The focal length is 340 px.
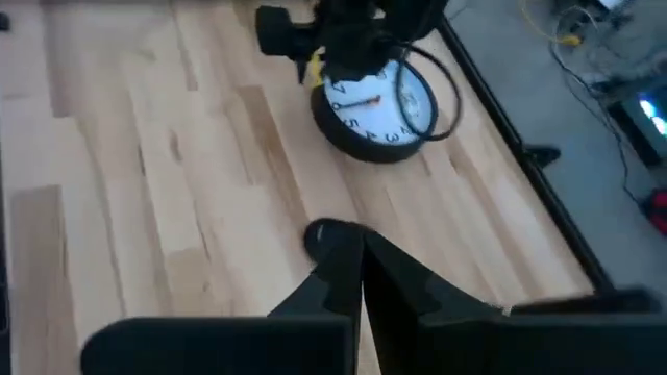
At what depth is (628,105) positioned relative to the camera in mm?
2307

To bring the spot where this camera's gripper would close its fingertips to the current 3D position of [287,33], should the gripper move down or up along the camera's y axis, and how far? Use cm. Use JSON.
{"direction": "up", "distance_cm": 19.5}

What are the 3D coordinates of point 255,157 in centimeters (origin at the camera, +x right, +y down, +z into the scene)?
(-10.1, -4.1, 46.5)

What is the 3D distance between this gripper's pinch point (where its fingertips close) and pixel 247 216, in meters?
0.338

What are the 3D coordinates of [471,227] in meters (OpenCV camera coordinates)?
(0.217, 0.061, 0.513)

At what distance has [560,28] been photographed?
255.7 centimetres

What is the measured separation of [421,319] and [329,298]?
0.017 meters

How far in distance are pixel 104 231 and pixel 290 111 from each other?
11.29 inches

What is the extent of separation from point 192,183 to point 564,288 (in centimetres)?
56.7

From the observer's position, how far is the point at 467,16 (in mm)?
2367

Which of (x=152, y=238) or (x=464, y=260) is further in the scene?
(x=464, y=260)

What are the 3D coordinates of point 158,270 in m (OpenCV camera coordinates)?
(-0.189, 0.092, 0.373)

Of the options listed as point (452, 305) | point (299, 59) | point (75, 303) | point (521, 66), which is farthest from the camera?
point (521, 66)

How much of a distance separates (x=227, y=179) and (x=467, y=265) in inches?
14.01

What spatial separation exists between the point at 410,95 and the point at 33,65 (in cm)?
53.5

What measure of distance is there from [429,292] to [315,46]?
14.96 inches

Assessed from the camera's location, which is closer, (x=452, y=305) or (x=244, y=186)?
(x=452, y=305)

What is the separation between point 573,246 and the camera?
0.552m

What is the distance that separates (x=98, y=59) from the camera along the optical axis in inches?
18.20

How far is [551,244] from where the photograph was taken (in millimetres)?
545

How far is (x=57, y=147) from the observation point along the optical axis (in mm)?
400

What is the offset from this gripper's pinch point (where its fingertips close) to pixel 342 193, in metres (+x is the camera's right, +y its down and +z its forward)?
(0.008, -0.011, 0.368)

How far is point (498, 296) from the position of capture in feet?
1.568

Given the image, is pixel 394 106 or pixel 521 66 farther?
pixel 521 66

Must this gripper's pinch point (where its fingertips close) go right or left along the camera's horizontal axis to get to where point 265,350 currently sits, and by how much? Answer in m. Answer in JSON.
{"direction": "left", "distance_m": 0.017}

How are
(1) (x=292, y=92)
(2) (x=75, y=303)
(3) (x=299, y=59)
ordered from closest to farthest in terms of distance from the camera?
(2) (x=75, y=303), (3) (x=299, y=59), (1) (x=292, y=92)

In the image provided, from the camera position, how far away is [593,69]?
2.443 meters
